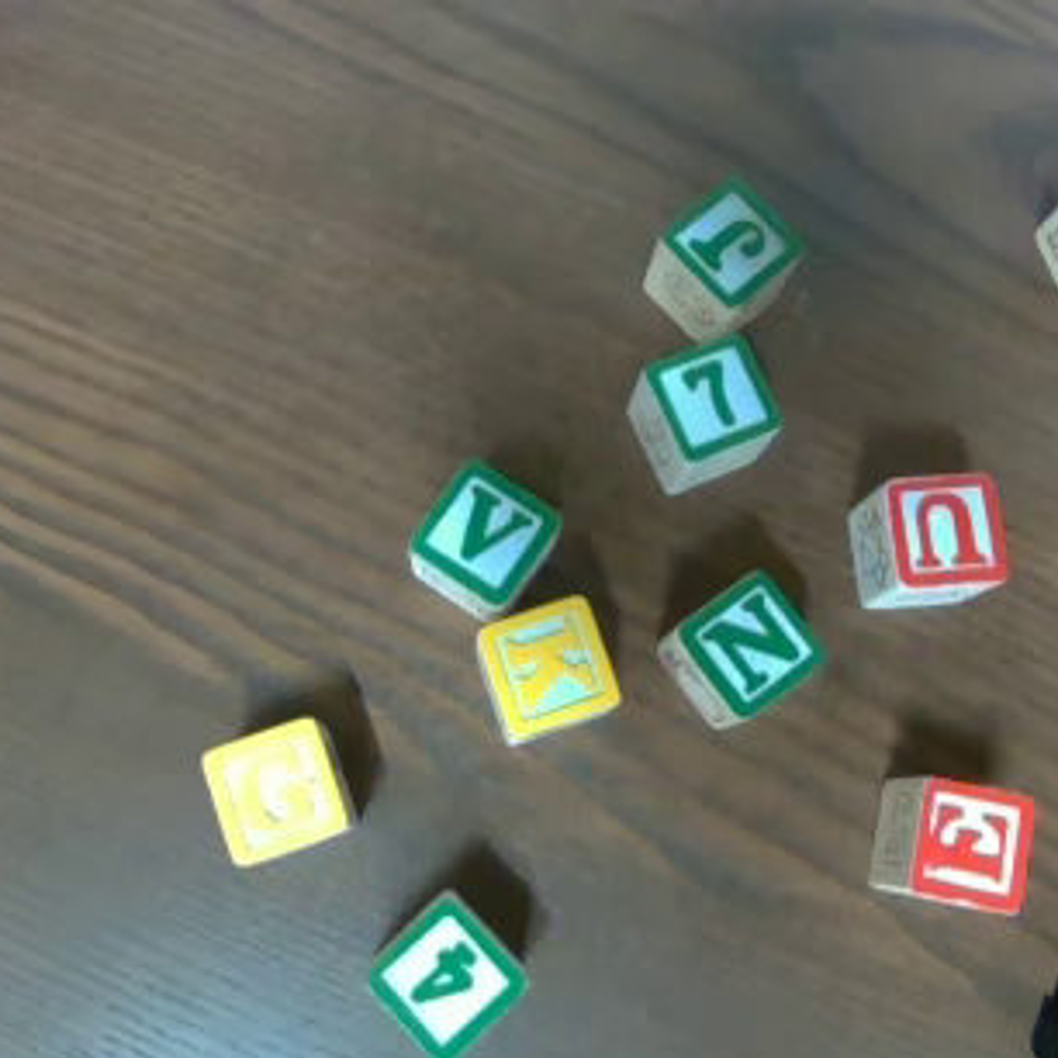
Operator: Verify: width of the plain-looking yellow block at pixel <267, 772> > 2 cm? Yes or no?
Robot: yes
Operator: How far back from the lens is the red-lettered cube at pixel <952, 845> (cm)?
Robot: 28.3 cm
